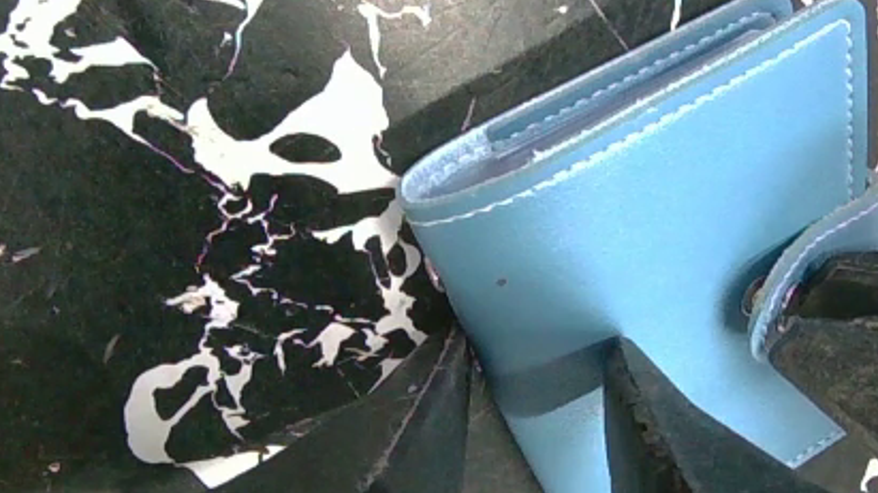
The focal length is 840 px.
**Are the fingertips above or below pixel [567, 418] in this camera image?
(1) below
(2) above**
2

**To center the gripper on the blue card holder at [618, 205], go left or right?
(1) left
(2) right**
2

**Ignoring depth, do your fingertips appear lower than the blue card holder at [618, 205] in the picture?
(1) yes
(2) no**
1

